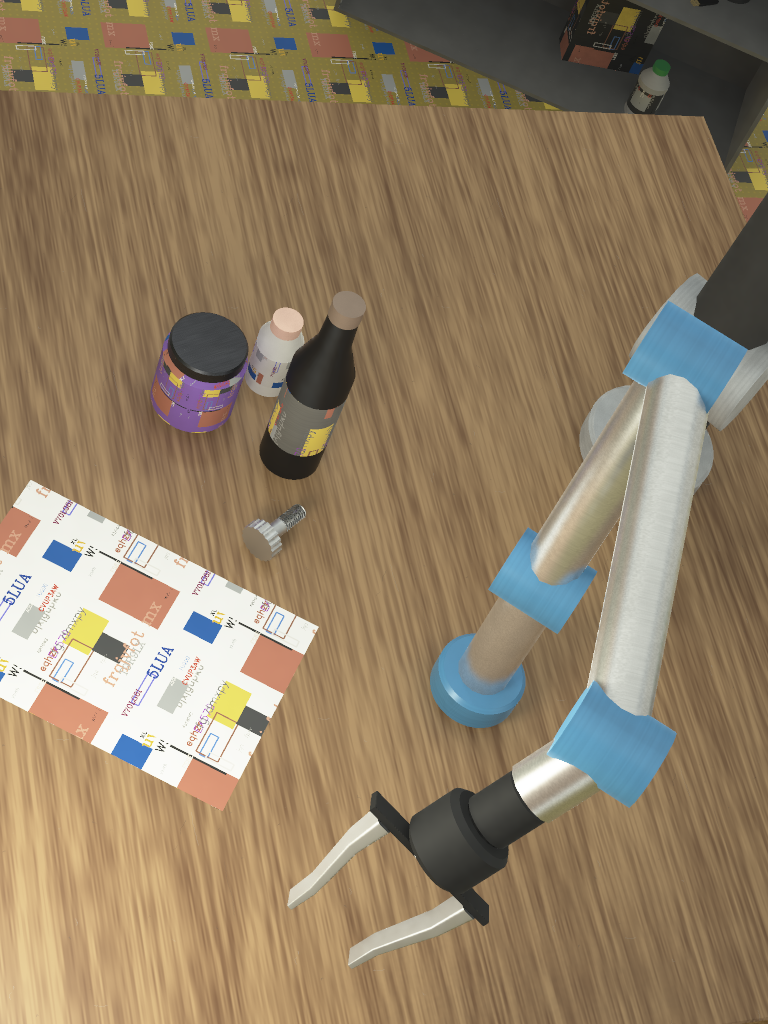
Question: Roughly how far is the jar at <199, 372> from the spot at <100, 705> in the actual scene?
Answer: 0.32m.

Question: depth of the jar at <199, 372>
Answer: 1.73m.

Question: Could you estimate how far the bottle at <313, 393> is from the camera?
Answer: 1.70m.

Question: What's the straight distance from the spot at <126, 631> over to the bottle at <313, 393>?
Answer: 0.27m.

